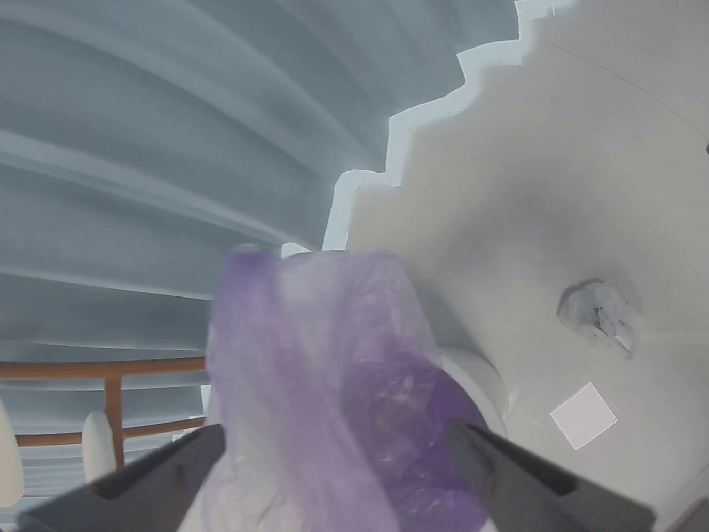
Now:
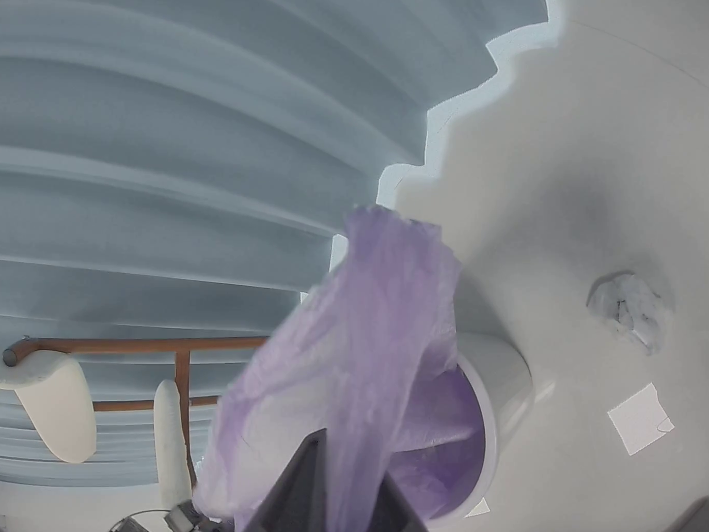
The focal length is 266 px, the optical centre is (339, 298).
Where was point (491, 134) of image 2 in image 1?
[455, 145]
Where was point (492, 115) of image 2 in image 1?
[457, 126]
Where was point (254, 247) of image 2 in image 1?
[195, 254]
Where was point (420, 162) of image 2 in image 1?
[381, 169]
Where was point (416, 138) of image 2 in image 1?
[380, 143]
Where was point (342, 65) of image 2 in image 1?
[313, 55]
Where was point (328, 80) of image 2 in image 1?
[297, 68]
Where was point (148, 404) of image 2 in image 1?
[76, 437]
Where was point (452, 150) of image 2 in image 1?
[414, 159]
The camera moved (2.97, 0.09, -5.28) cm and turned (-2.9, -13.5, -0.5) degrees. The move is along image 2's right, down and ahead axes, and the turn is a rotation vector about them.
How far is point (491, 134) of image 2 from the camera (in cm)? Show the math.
In image 1: (455, 145)
Lens distortion: too large to triangulate
Estimated depth ≈ 40.9 cm
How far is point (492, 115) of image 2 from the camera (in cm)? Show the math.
In image 1: (457, 126)
Lens distortion: too large to triangulate
Estimated depth ≈ 40.2 cm
